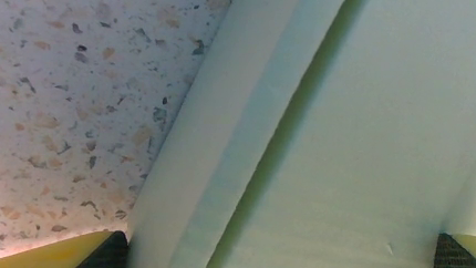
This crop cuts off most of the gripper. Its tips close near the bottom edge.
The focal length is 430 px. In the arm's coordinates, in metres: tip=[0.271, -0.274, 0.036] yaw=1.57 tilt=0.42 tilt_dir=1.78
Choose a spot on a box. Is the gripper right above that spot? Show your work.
Box: pixel (385, 86)
Going straight down, the gripper lands at: (280, 255)
Offset right in the picture ~ 0.015 m
Offset up in the picture ~ 0.041 m
Picture right, in the arm's axes = (cos(yaw), sin(yaw)) = (cos(1.57), sin(1.57)) = (0.001, 1.000)
Picture up, in the arm's axes = (-sin(yaw), cos(yaw)) = (-1.000, 0.001)
Move = offset right * picture right + offset up * picture up = 0.015 * (0.001, 1.000) + 0.041 * (-1.000, 0.001) = (-0.041, 0.015) m
Target = tip + move = (0.271, -0.274) + (-0.041, 0.015) = (0.230, -0.259) m
Distance to move = sqrt((-0.041)**2 + 0.015**2) = 0.044 m
Lined up (within 0.02 m)? 0.044 >= 0.02, so no
